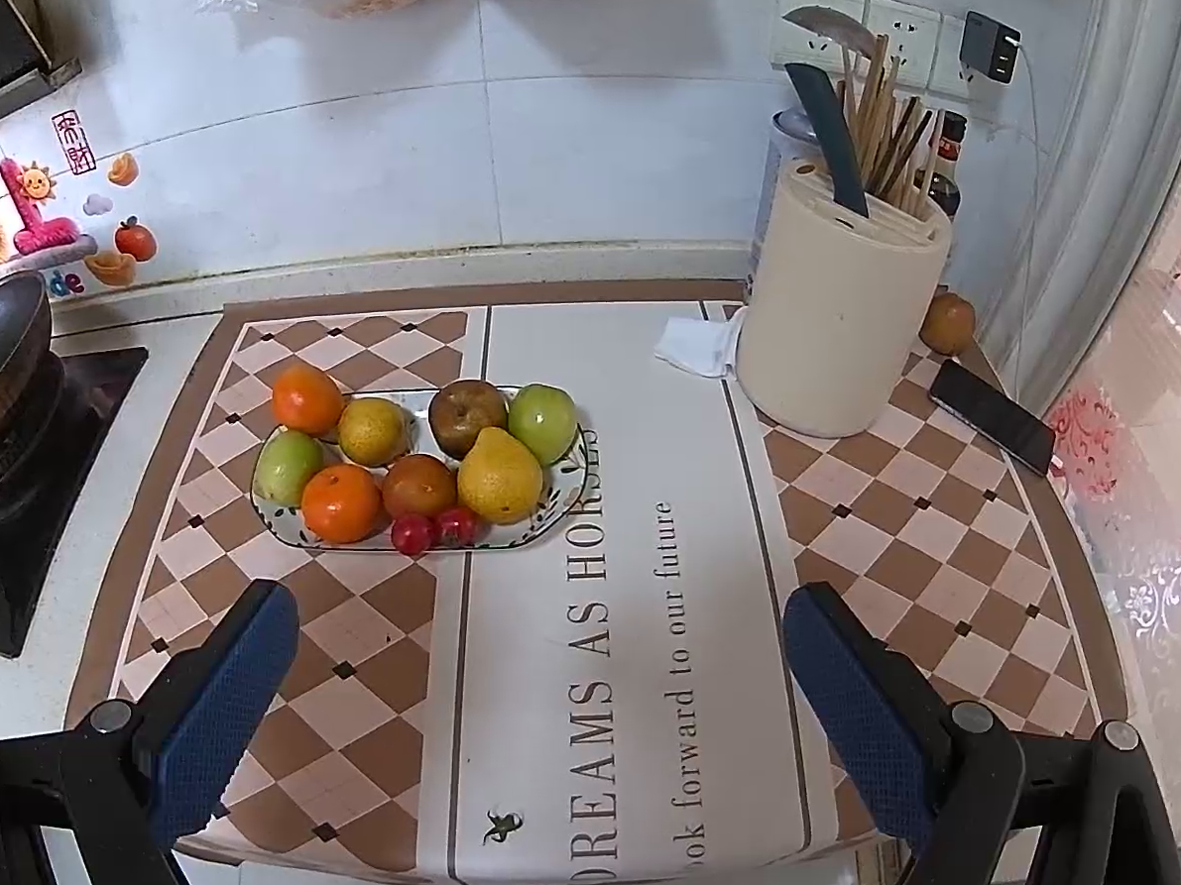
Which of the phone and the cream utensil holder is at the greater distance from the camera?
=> phone
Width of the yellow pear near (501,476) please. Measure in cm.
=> 6.0
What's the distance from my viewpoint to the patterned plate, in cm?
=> 47.2
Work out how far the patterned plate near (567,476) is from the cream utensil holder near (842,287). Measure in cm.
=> 25.3
